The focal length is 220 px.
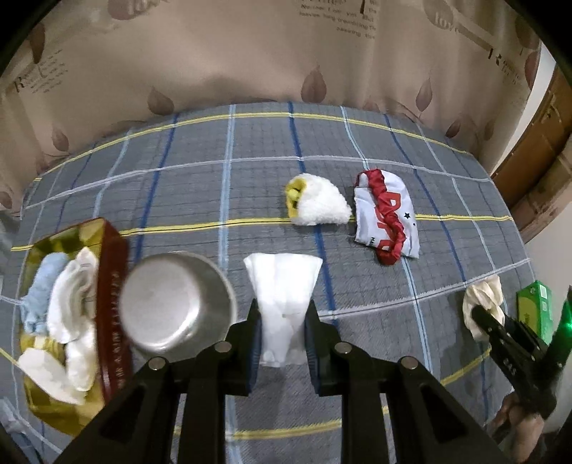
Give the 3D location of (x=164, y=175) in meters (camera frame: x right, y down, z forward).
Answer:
(-0.168, -0.101, 0.270)

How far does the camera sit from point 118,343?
15.0 centimetres

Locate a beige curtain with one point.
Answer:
(250, 54)

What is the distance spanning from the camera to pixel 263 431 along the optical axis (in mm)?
141

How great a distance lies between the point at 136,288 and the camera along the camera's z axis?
0.16 m

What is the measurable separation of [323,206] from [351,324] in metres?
0.12

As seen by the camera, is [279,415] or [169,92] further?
[169,92]

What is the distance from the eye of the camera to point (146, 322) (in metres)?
0.14

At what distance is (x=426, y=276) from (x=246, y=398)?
239 millimetres

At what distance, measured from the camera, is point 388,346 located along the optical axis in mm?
185

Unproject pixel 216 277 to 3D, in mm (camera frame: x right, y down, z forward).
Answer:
(-63, 30, 202)

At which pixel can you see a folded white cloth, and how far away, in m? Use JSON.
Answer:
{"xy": [284, 285], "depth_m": 0.114}

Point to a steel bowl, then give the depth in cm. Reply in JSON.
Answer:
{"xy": [175, 307], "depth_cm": 15.4}

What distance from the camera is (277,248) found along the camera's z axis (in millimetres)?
230

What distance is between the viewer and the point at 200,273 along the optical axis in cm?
18.1

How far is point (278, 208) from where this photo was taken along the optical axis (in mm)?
255

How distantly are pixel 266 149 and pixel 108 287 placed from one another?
27.5 centimetres

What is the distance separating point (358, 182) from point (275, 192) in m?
0.10

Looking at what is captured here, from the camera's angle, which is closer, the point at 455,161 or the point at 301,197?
the point at 301,197

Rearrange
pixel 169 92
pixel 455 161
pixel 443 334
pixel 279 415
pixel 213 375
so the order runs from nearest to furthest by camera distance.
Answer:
pixel 213 375 → pixel 279 415 → pixel 443 334 → pixel 169 92 → pixel 455 161
